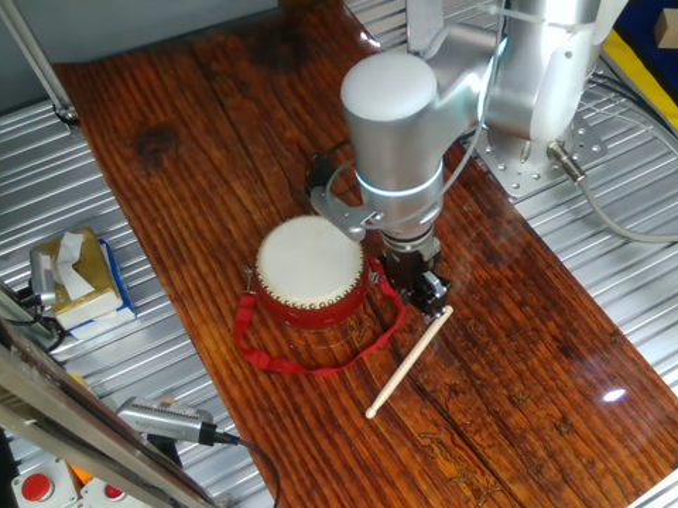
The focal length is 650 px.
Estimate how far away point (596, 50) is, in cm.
99.2
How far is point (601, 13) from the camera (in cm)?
89.5
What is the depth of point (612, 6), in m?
0.90
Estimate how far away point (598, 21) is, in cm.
91.4
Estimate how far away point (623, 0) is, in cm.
91.7
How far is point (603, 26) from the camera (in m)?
0.94
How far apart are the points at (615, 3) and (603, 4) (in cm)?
2.7
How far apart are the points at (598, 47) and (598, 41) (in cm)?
1.7
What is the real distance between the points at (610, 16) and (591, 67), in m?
0.11
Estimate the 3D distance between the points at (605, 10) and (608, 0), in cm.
1.8
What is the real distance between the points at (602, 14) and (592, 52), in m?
0.10
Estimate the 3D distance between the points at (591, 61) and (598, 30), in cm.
7.6
